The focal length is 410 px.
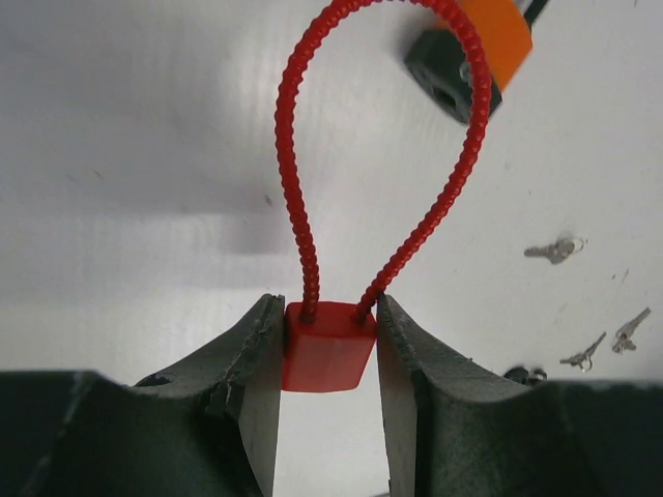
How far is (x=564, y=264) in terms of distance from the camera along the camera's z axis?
0.963 feet

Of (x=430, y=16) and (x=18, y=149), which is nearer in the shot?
(x=18, y=149)

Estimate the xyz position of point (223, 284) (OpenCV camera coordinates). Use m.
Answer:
(-0.051, 0.015, 0.191)

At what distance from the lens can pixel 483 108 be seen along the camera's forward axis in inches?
4.69

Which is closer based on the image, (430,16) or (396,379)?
(396,379)

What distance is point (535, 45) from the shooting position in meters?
0.191

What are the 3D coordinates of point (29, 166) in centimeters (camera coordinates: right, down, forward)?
(-10.3, -3.0, 13.7)

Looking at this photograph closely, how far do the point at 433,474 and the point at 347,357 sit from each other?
3.10 inches

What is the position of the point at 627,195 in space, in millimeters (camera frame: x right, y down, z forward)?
(207, -40, 281)

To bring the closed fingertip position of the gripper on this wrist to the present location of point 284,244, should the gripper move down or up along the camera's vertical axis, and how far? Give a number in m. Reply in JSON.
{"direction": "up", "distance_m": 0.022}

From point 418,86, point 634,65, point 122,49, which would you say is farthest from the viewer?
point 634,65

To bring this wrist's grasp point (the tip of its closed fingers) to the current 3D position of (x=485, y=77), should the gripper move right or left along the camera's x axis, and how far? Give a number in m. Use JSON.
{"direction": "right", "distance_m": 0.044}

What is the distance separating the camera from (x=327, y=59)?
158 mm

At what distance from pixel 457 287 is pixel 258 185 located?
14.9cm

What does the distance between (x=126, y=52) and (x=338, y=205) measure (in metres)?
0.103

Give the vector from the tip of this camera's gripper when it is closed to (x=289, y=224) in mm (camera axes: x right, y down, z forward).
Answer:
(-20, -31, 39)

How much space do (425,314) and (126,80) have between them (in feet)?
0.668

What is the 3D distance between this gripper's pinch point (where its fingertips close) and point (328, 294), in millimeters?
70

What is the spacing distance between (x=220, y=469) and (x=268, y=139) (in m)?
0.128

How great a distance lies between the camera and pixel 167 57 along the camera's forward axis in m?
0.137

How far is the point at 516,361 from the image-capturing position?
339mm

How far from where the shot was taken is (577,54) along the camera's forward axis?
20.3 cm

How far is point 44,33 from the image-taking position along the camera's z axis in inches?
4.79

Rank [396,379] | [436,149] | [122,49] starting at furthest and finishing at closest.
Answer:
[436,149], [122,49], [396,379]

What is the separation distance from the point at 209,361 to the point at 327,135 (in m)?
0.118

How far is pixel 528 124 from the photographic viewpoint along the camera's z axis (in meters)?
0.214
